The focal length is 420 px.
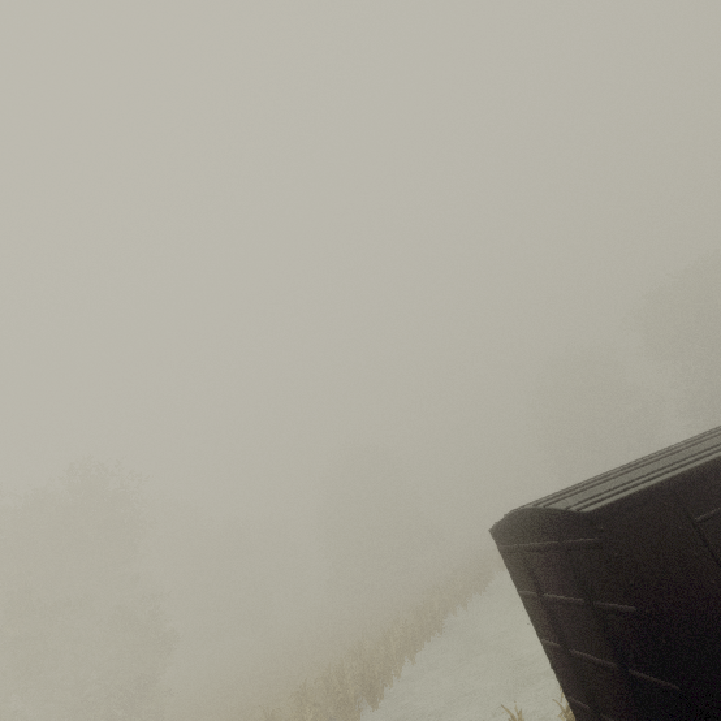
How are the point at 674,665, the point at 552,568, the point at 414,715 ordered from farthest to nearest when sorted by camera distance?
the point at 414,715, the point at 552,568, the point at 674,665

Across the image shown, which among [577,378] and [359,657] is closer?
[359,657]

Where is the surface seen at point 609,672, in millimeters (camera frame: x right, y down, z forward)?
(3609, 4546, 5893)

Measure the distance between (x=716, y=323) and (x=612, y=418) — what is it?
1560 centimetres

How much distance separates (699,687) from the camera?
4630 millimetres

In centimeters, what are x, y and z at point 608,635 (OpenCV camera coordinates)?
(340, 381, 561)

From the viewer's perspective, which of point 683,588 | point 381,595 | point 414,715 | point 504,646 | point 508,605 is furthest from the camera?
point 381,595

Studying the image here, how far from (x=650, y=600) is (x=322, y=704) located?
1850 cm

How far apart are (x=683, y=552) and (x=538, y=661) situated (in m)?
14.5

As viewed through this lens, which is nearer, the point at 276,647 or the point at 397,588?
the point at 276,647

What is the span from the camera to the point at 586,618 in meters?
6.10

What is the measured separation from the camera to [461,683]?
1633cm

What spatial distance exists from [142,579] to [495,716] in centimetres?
3262

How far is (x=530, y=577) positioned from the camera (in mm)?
7169

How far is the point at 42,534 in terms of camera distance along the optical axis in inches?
1041

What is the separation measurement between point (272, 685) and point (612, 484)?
27.6 meters

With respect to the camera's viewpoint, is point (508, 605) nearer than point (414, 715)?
No
